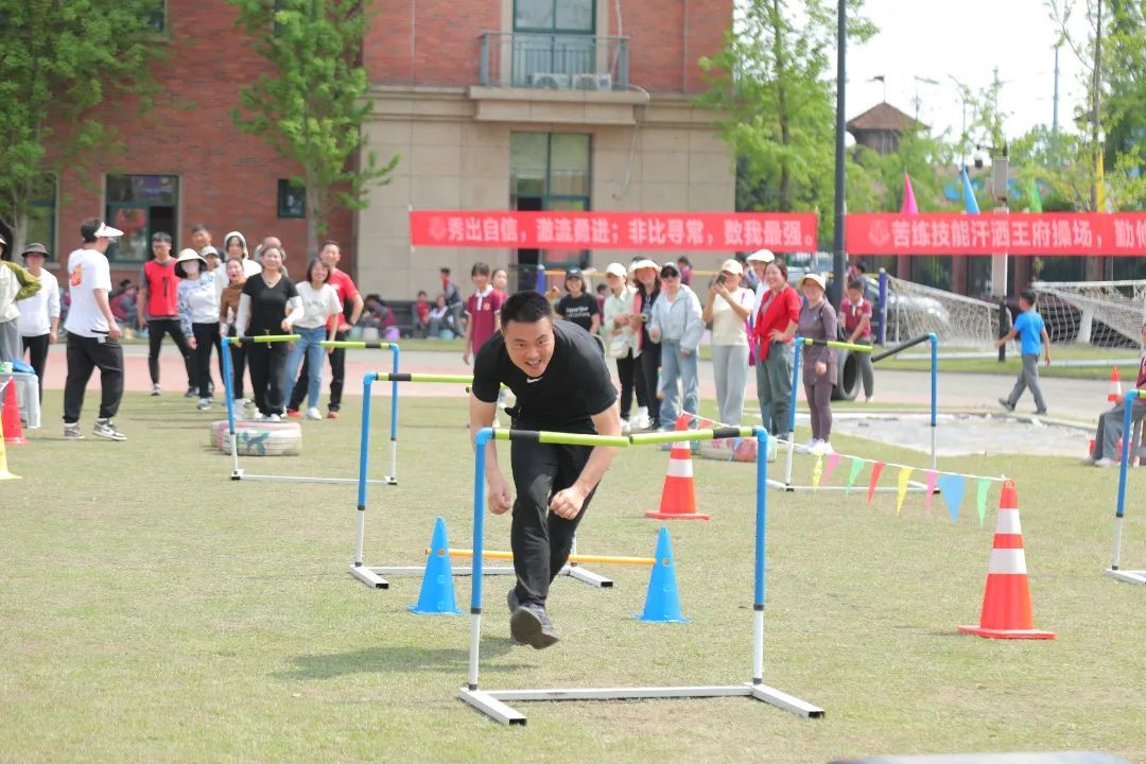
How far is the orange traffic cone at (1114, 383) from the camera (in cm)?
1781.2
